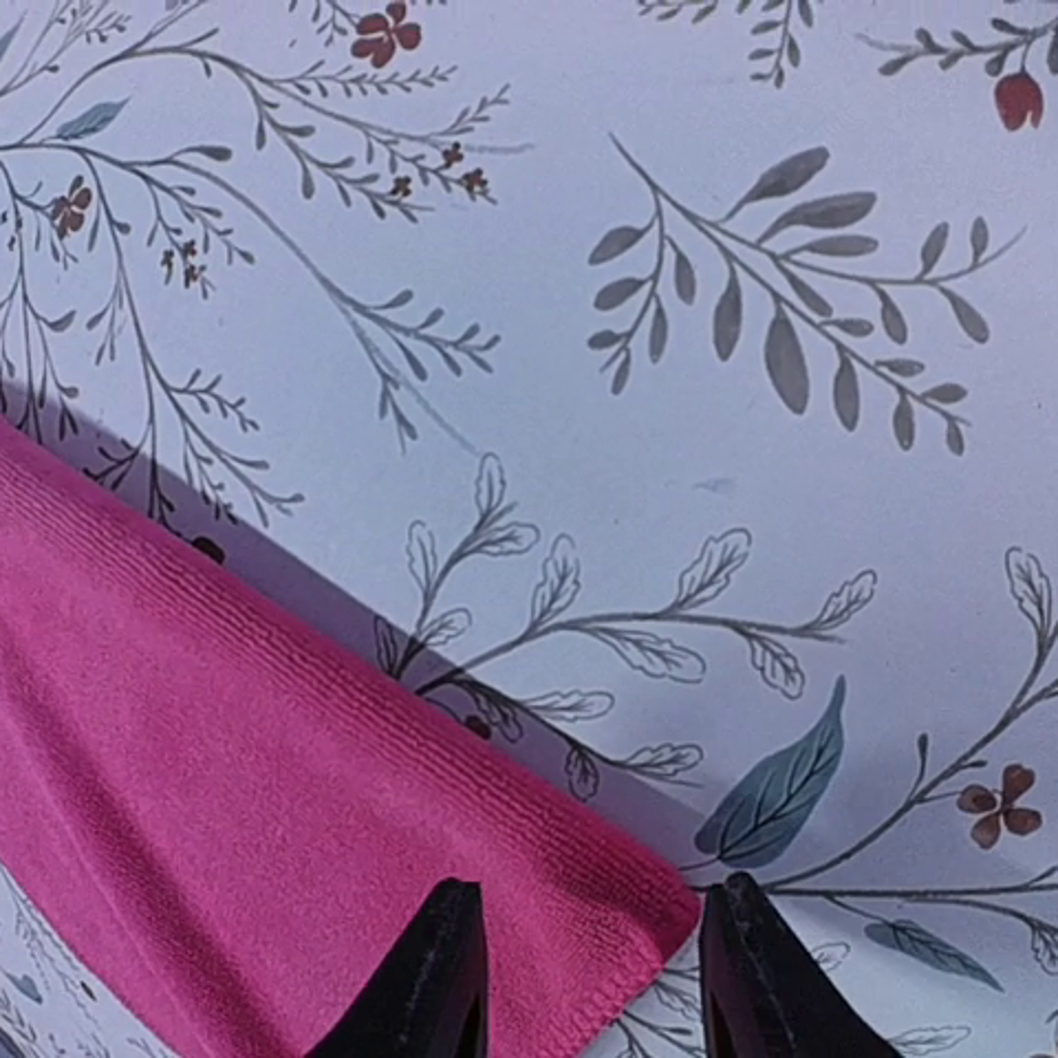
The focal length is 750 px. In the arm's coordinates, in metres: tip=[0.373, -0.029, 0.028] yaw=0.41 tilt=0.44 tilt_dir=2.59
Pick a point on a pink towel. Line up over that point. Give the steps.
Pink towel: pixel (219, 803)
Where the gripper would land: (619, 854)
Gap right in the picture ~ -0.081 m
Gap up in the picture ~ -0.004 m
Picture right, in the arm's axes = (cos(yaw), sin(yaw)) = (cos(0.41), sin(0.41)) = (0.917, 0.399)
Picture up, in the arm's axes = (-sin(yaw), cos(yaw)) = (-0.399, 0.917)
Move = gap right * picture right + gap up * picture up = -0.081 * (0.917, 0.399) + (-0.004) * (-0.399, 0.917) = (-0.073, -0.036) m
Target = tip + move = (0.373, -0.029) + (-0.073, -0.036) = (0.300, -0.065) m
Distance to move = sqrt((-0.073)**2 + (-0.036)**2) = 0.081 m
Lined up already (within 0.02 m)? 0.081 >= 0.02, so no
